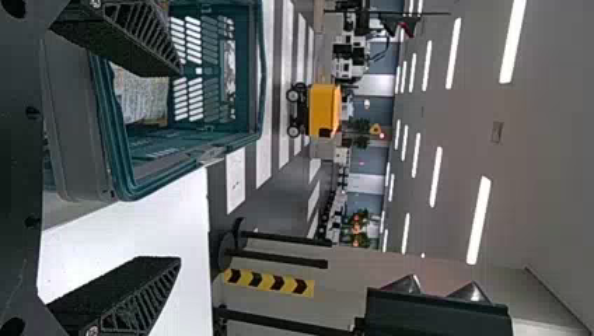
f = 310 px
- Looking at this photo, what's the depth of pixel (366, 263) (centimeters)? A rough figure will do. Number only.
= 281
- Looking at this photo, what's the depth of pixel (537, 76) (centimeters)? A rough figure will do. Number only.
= 291
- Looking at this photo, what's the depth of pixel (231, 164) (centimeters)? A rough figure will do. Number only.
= 260
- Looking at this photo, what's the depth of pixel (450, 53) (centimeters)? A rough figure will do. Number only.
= 588
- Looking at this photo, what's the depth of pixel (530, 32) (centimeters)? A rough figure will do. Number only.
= 311
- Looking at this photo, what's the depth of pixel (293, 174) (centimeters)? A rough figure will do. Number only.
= 514
